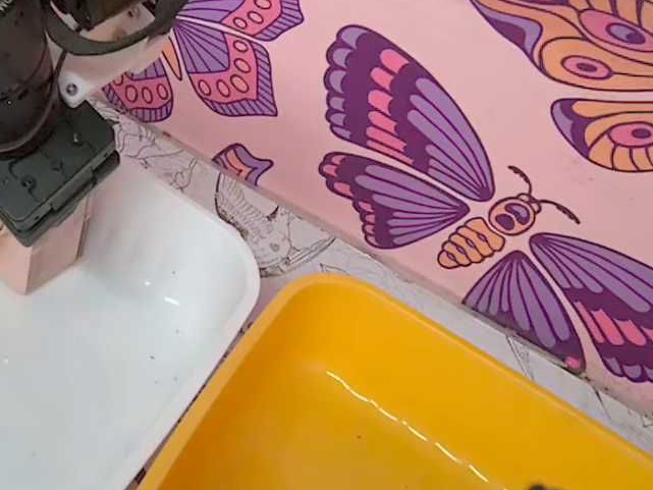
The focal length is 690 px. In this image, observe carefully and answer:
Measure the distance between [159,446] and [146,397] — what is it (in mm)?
99

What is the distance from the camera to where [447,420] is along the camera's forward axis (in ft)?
1.527

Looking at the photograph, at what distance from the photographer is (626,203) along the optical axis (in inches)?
21.60

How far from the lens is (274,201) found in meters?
0.638

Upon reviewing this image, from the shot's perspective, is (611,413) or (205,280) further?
(611,413)

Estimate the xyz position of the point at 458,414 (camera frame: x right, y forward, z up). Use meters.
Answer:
(0.075, 0.462, -0.092)

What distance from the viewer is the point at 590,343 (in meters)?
0.611

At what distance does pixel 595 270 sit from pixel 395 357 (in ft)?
0.670

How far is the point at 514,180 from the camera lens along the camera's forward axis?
0.564m

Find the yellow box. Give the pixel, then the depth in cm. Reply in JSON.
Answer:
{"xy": [388, 392], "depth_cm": 47.2}

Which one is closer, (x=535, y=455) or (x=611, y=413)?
(x=535, y=455)

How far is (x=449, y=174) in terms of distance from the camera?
579 millimetres

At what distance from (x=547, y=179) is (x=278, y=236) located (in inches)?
8.12

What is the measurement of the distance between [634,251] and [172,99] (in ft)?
1.279

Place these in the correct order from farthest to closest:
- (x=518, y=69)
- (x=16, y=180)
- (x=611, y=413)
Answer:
(x=611, y=413) → (x=518, y=69) → (x=16, y=180)

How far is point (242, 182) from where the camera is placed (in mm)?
635

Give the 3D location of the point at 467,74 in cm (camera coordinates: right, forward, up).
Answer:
(10.1, 53.6, 12.2)

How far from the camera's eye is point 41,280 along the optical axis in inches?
17.31
